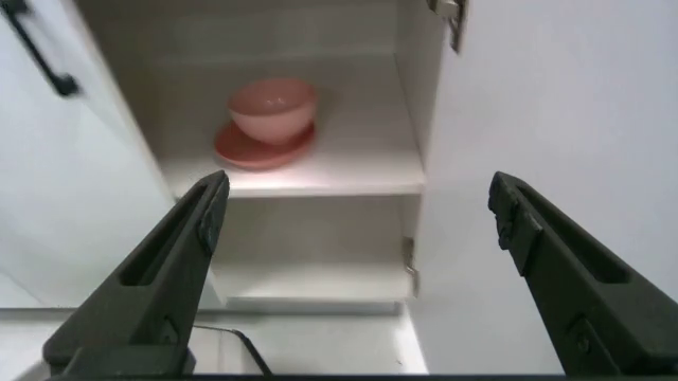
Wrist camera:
Input: Not the pixel distance, the real one: how far is the spot at (405, 322) from the spot at (87, 221)?
Output: About 61.9 centimeters.
Input: Which of these two is further from the camera: the spot at (93, 197), the spot at (518, 128)?
Output: The spot at (93, 197).
Input: Which one is farther, camera-wise: the spot at (570, 54) or the spot at (142, 42)?
Output: The spot at (142, 42).
Input: From the camera, how far is the spot at (405, 322)?
Output: About 74.2 centimeters.
Input: Could you estimate how far the spot at (673, 342) is from the camera?
Output: About 6.1 centimeters.
